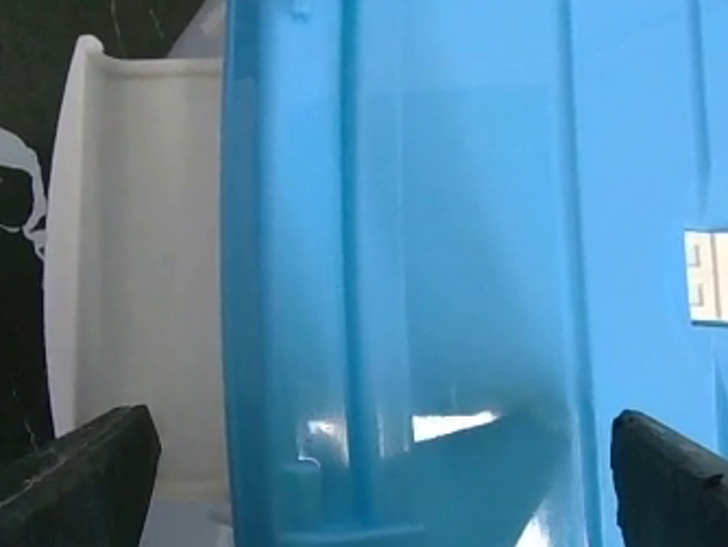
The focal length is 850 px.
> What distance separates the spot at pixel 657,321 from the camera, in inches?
I'd estimate 6.8 in.
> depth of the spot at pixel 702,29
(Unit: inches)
It's 7.7 in away.
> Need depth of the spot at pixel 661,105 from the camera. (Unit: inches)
7.2 in from the camera.
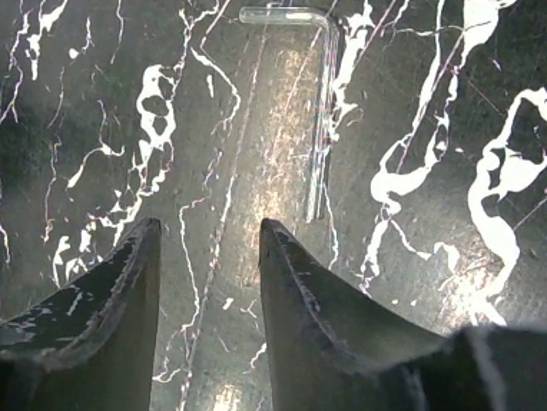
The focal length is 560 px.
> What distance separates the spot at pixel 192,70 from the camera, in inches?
I'd estimate 10.9 in.
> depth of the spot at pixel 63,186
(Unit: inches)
It's 13.0 in away.
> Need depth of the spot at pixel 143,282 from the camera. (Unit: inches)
4.2 in from the camera.
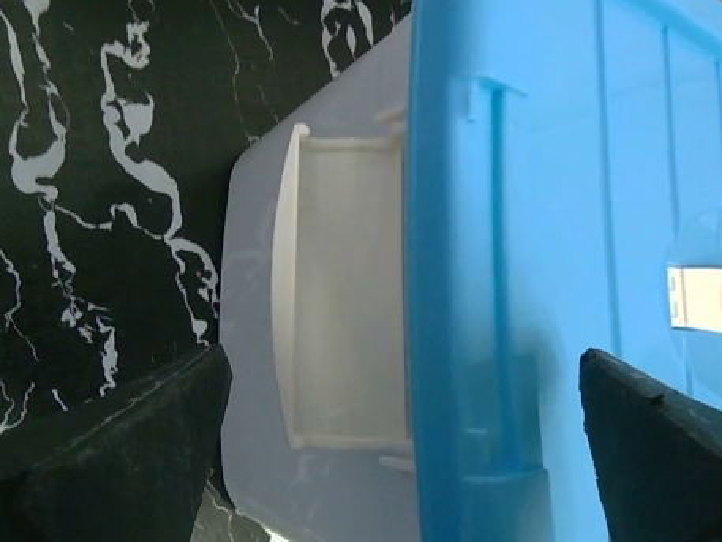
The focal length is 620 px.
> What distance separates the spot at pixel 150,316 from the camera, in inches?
I'd estimate 10.7 in.
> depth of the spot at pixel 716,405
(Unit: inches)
It's 7.9 in away.
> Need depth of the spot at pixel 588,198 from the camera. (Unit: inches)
6.7 in from the camera.
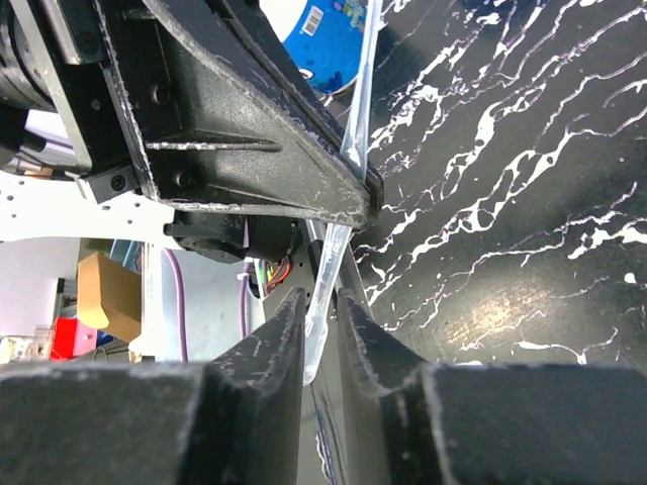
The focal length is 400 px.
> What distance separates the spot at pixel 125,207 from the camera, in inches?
I'd estimate 15.4 in.
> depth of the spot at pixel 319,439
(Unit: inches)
It's 15.6 in away.
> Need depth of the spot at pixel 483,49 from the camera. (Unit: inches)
13.5 in from the camera.
